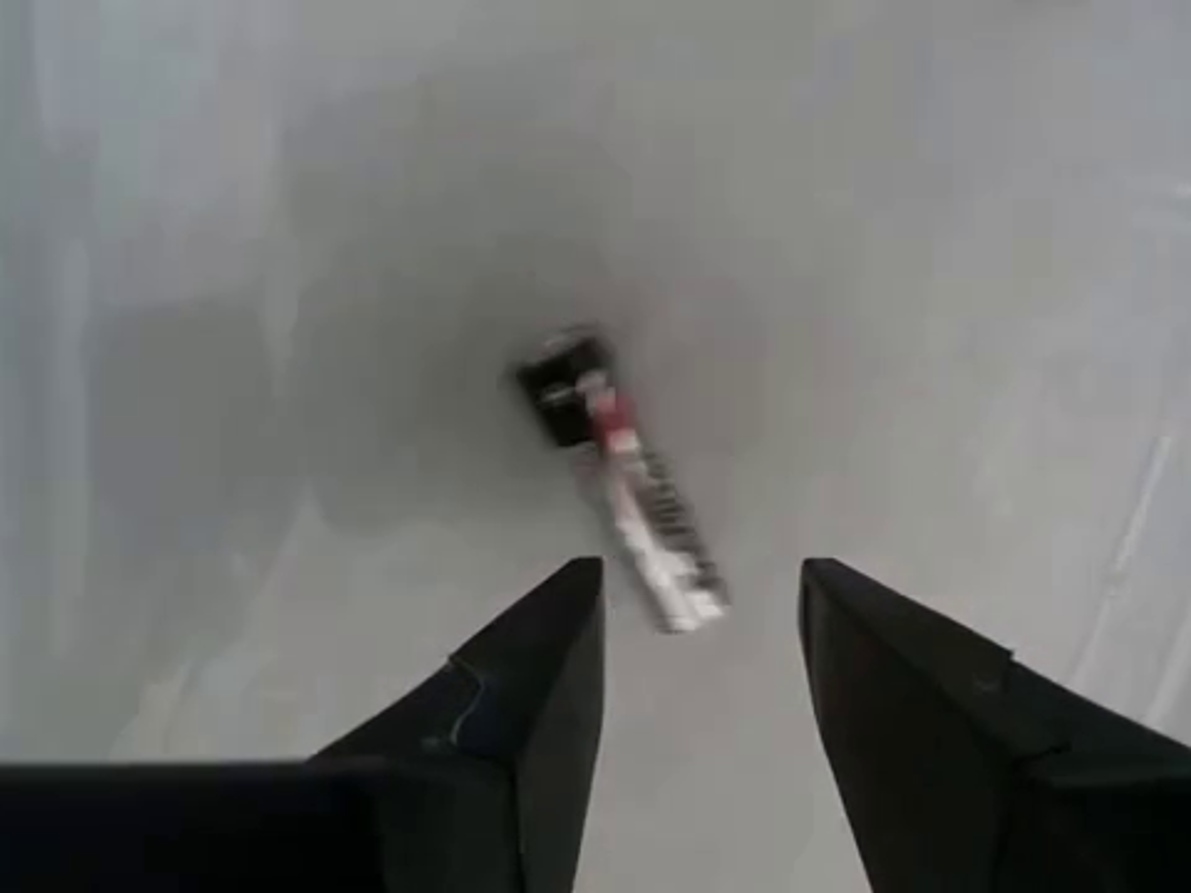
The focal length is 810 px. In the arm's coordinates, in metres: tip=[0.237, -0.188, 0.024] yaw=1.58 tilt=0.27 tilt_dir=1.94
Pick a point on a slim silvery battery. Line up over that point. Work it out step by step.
Slim silvery battery: pixel (626, 484)
Where the gripper would land: (657, 536)
Offset right in the image ≈ -0.005 m
Offset up in the image ≈ 0.009 m
Image right, in the arm's axes = (cos(yaw), sin(yaw)) = (cos(1.58), sin(1.58)) = (-0.009, 1.000)
Image up, in the arm's axes = (-sin(yaw), cos(yaw)) = (-1.000, -0.009)
Move = offset right · image right + offset up · image up = -0.005 · (-0.009, 1.000) + 0.009 · (-1.000, -0.009) = (-0.009, -0.005) m
Goal = tip + move = (0.237, -0.188) + (-0.009, -0.005) = (0.228, -0.193) m
Distance to move = √((-0.009)² + (-0.005)²) = 0.010 m
Lined up before the move (within 0.02 m)? 0.010 < 0.02, so yes
